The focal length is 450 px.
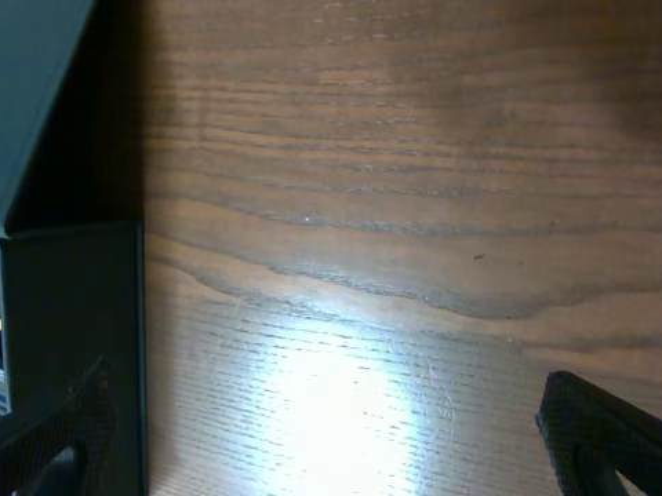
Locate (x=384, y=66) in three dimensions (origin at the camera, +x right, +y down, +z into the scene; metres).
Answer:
(0.024, -0.082, 0.202)

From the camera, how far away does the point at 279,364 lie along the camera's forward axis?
9.45 inches

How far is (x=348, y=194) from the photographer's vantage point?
0.707 ft

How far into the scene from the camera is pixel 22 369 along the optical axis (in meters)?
0.195

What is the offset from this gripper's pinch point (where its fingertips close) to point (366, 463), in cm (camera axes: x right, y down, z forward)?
(2.0, 7.8, 13.8)

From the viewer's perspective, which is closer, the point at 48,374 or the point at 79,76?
the point at 48,374

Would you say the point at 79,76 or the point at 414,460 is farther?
the point at 79,76

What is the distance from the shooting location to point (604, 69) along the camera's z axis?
0.582 ft

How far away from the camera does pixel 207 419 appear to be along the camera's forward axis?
260 mm

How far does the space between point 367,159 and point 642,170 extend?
0.112m

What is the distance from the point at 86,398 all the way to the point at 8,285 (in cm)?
13.6

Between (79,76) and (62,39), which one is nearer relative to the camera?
(62,39)

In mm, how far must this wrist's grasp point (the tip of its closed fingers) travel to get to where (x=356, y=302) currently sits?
128

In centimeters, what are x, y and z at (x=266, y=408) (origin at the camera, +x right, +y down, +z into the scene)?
(-3.5, 8.9, 24.6)

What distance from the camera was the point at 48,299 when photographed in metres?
0.203

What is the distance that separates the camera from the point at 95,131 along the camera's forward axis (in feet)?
0.831

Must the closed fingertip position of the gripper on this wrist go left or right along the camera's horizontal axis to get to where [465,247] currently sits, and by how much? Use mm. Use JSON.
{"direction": "right", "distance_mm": 62}

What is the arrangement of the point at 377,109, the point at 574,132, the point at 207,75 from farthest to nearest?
1. the point at 207,75
2. the point at 377,109
3. the point at 574,132

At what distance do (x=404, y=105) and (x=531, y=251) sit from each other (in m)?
0.085

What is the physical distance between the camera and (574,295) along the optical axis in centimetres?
19.3

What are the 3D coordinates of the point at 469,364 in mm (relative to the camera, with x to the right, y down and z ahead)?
(65, 54, 210)

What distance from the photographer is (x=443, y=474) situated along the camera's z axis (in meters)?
0.222

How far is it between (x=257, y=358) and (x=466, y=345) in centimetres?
11.0

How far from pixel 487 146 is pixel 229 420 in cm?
20.0

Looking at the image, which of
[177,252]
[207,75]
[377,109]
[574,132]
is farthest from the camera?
[177,252]

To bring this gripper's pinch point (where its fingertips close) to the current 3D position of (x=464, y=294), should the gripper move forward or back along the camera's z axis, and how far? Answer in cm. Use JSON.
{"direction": "forward", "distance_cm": 11.1}

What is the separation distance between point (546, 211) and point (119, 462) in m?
0.265
